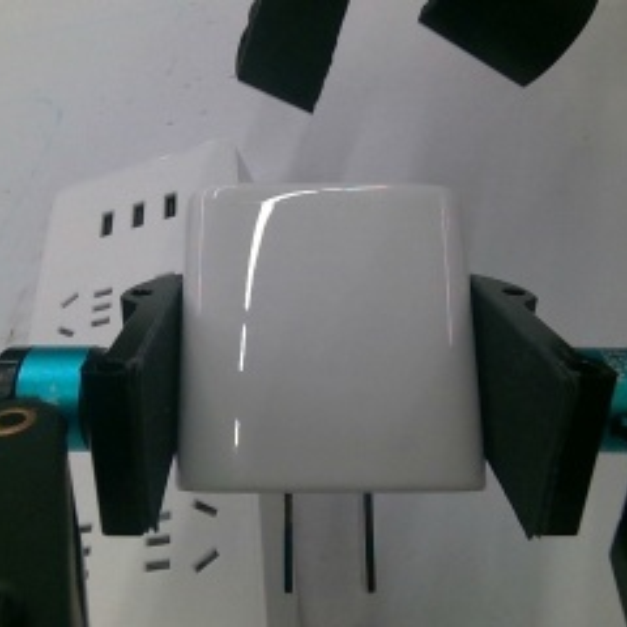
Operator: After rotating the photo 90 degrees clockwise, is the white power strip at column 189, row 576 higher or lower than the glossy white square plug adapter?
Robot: Higher
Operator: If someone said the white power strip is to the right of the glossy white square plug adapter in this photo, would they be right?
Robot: No
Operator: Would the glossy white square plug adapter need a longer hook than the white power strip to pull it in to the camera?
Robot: No
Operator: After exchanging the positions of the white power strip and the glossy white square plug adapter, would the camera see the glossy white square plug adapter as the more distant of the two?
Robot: Yes
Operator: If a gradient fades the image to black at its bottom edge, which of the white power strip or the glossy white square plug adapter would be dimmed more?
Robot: The white power strip
